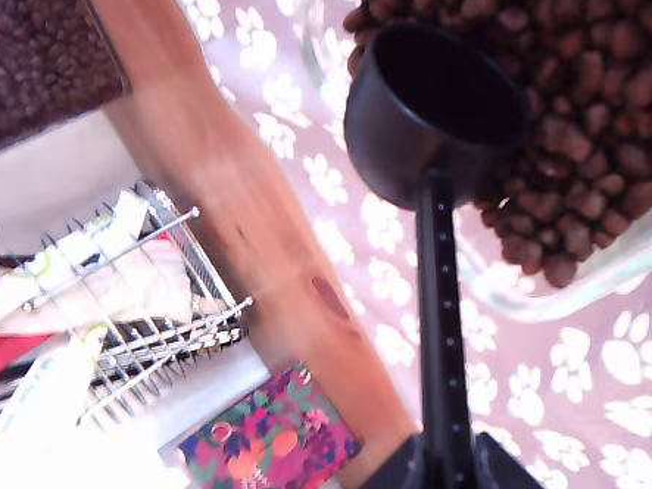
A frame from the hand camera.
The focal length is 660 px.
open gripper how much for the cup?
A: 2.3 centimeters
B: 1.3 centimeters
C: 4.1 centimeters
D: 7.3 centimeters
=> C
